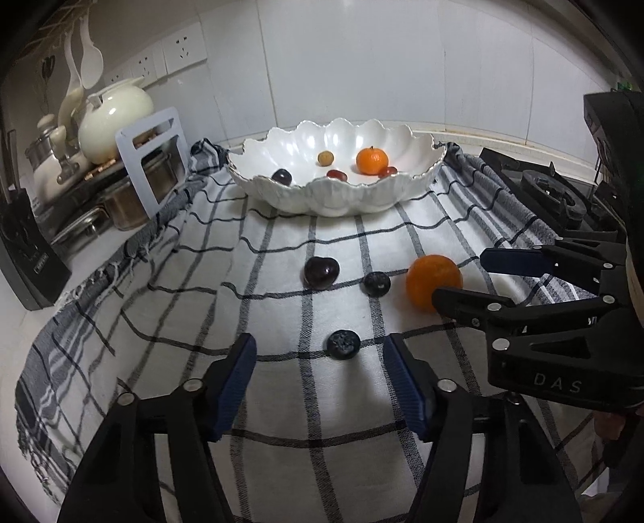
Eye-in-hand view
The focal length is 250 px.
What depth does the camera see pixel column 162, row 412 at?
Looks like 6cm.
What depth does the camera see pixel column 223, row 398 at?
Looks like 7cm.
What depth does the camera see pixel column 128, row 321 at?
Looks like 19cm.
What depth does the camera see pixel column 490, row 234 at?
Looks like 21cm.
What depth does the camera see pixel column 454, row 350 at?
Looks like 15cm.
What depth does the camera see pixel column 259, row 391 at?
Looks like 15cm.
